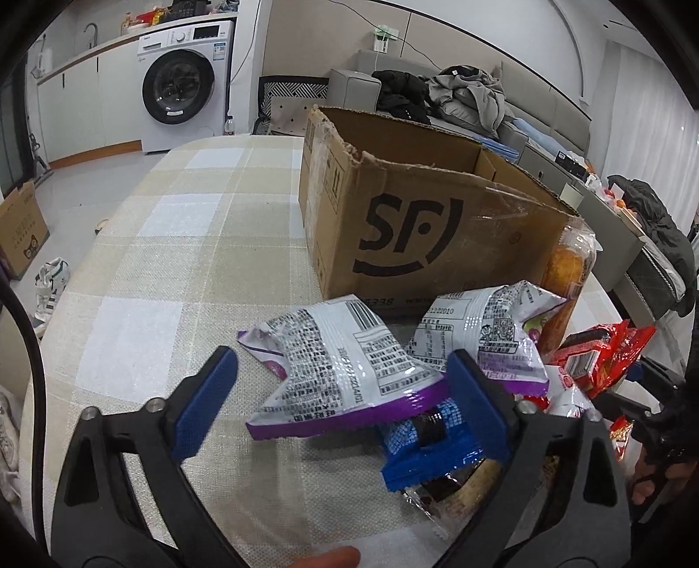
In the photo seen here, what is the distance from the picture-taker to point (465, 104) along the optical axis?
1728mm

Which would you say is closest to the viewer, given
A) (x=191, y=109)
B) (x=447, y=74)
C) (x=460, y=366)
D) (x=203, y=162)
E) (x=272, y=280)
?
(x=460, y=366)

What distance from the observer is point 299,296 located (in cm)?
19.6

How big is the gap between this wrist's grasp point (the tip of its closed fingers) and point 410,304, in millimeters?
80

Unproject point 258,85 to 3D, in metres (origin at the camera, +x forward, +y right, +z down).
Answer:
(1.923, -0.769, -1.738)

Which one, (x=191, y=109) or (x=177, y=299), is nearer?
(x=177, y=299)

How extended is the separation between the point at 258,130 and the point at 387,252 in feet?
7.612

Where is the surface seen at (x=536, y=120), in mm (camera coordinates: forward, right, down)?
(2266, 2432, -1925)

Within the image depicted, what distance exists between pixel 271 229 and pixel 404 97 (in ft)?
5.633

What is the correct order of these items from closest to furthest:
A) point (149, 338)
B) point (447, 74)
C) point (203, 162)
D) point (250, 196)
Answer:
point (149, 338) < point (250, 196) < point (203, 162) < point (447, 74)

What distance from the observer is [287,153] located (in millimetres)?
419

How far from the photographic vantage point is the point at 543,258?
0.547ft

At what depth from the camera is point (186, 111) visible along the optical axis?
1399 millimetres

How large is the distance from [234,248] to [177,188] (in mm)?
162

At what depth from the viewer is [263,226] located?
25.6cm

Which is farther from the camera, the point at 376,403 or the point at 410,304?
the point at 410,304

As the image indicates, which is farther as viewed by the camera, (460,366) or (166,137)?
(166,137)

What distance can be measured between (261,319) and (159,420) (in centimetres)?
11.9

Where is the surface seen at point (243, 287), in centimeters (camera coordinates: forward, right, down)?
(19.1, -7.5, 1.0)

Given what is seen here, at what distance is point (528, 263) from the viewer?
17.4 cm

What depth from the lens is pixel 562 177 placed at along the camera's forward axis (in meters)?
1.182

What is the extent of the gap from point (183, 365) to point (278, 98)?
2.608 metres

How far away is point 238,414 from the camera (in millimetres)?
124

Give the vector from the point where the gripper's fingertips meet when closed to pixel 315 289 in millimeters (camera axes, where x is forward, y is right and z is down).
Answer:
(76, -21, -24)

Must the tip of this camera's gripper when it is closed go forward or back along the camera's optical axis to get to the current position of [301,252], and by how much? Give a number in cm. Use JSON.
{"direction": "forward", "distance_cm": 10.5}

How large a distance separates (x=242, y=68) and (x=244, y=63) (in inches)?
1.55

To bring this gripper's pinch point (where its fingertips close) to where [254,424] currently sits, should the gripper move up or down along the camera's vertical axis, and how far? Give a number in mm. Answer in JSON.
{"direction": "down", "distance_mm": 28}
